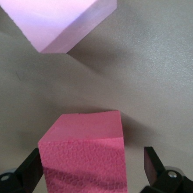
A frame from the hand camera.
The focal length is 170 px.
The red block at (83, 153) is located 0.053 meters from the end effector's fingertips.
I need to move sideways to line up with the pink block at (52, 13), and the move is 0.021 meters left.
Aiming the end effector at the pink block at (52, 13) requires, in the camera image, a move up.
